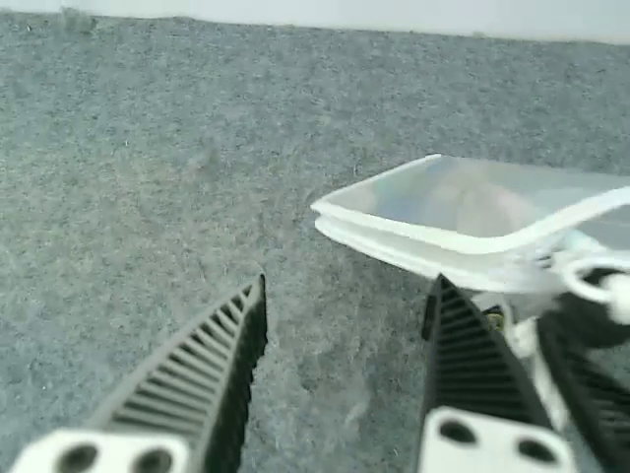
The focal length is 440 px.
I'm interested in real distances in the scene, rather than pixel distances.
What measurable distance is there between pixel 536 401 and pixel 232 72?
1.284 ft

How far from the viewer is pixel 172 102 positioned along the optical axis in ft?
1.262

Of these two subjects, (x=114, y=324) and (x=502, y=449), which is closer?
(x=502, y=449)

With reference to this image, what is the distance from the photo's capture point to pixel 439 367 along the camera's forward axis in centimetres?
9.5

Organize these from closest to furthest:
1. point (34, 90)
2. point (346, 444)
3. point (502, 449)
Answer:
point (502, 449) → point (346, 444) → point (34, 90)

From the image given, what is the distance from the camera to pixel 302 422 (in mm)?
274

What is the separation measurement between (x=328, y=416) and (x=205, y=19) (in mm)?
393

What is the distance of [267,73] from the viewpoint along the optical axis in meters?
0.409

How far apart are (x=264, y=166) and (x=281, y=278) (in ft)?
0.326

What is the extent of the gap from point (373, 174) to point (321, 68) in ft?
0.415

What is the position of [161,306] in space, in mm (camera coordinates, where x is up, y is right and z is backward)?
(-45, -104, -302)

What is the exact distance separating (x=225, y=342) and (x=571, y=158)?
372 millimetres

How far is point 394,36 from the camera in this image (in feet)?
1.443

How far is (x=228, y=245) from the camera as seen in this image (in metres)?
0.324

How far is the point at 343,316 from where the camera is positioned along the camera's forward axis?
0.303 meters

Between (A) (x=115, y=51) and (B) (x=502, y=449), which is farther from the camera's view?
(A) (x=115, y=51)

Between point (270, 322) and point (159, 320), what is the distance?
0.074 meters

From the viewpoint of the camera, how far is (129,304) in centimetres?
30.3

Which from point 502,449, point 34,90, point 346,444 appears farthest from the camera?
point 34,90

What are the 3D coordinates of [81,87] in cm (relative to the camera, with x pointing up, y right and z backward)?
(13.5, -20.5, -39.2)

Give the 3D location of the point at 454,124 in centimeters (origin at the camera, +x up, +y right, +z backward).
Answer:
(10.1, 12.1, -38.6)

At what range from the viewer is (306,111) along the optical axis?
1.270 ft

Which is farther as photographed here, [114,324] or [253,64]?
[253,64]
